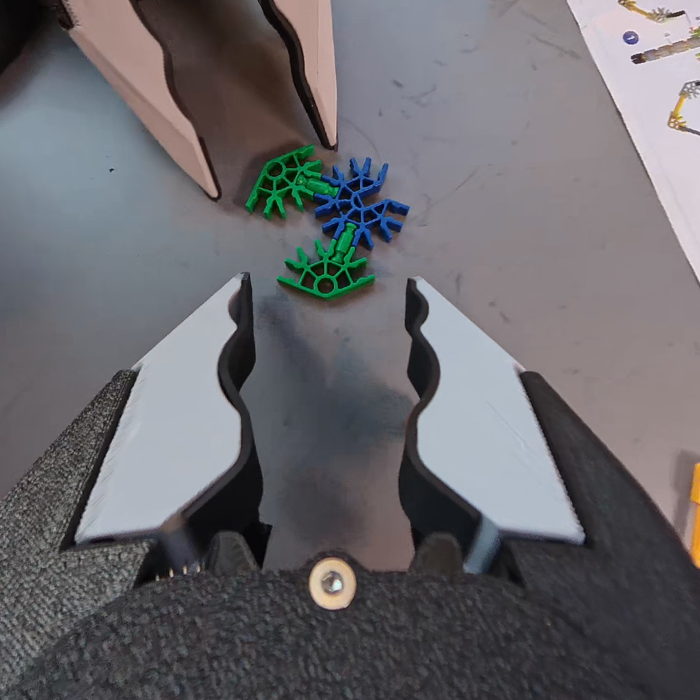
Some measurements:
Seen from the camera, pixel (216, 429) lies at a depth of 8 cm.
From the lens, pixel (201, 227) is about 16 cm away.
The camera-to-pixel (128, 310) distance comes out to 16 cm.
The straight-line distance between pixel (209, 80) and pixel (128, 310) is 11 cm.
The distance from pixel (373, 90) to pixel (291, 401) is 14 cm.
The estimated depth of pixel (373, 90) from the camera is 17 cm.
